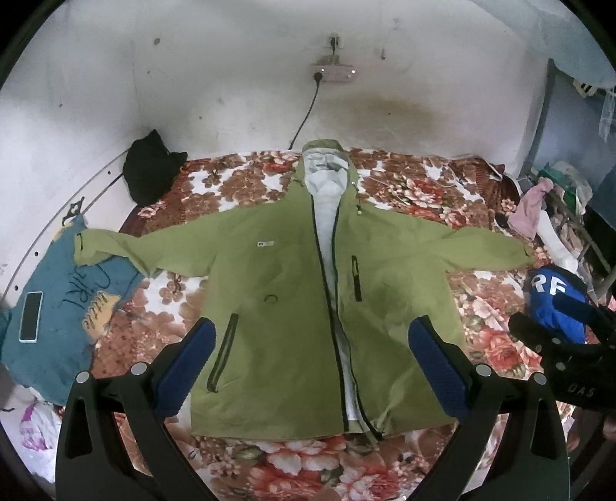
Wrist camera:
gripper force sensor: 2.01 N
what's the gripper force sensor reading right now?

the gripper force sensor reads 2.01 N.

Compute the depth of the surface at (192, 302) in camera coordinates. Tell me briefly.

Roughly 553 mm from the viewpoint.

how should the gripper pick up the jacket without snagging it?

pinch a fold of the fabric gently and lift slowly, keeping clear of the zippers.

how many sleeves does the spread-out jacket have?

two sleeves

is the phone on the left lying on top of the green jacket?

no, it's lying on the blue fabric off to the side.

